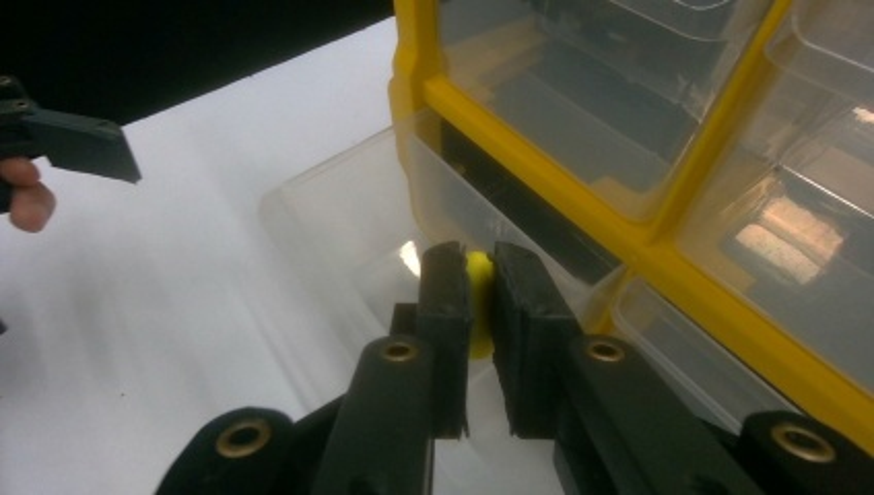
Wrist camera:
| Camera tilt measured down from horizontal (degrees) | 54 |
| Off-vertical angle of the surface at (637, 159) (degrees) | 14 |
